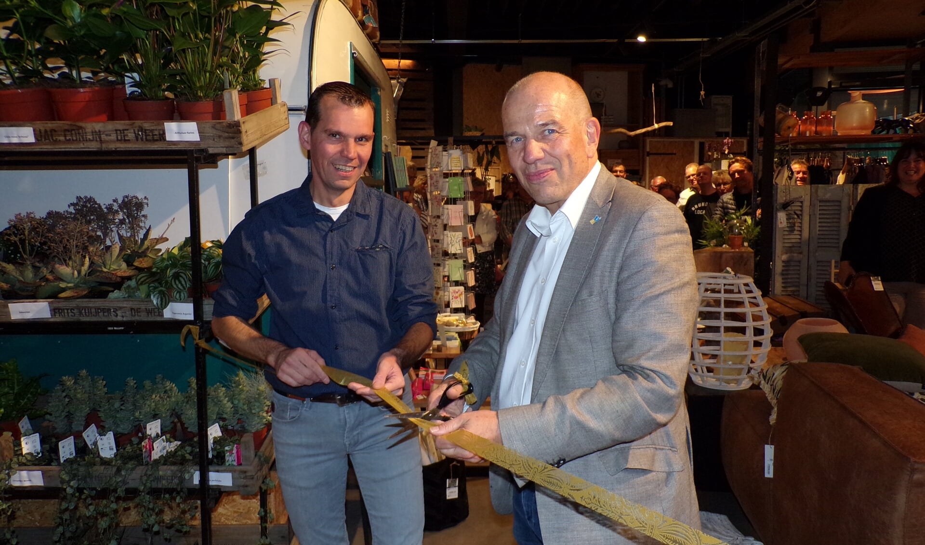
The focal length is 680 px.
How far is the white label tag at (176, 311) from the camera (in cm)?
248.6
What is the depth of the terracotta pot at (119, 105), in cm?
242.2
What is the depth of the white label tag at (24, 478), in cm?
265.8
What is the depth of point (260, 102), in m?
2.725
